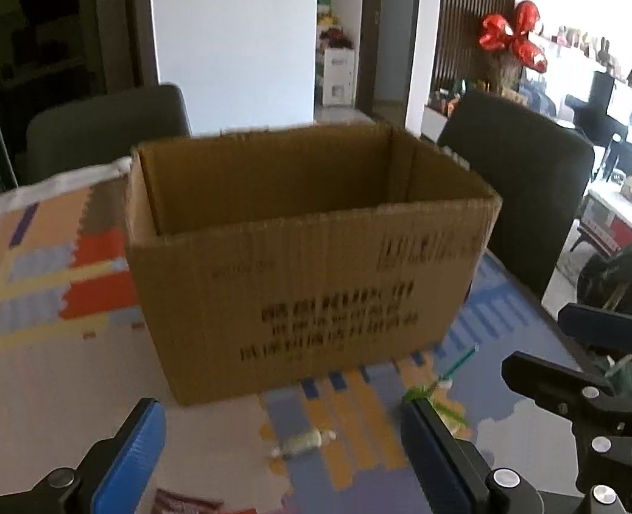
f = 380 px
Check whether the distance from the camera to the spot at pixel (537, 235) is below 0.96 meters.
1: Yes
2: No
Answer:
1
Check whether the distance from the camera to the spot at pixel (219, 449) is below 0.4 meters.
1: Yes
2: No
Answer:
1
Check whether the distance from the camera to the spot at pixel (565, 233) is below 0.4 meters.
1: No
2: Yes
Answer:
1
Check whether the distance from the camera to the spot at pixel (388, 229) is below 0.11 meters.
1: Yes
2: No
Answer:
2
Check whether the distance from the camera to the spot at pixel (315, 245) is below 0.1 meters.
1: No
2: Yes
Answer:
1
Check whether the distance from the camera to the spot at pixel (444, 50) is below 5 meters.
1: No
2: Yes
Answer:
2
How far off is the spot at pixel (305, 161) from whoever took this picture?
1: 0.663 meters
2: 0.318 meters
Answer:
2
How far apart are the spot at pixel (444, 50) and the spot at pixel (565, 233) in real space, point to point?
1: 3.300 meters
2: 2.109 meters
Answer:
2
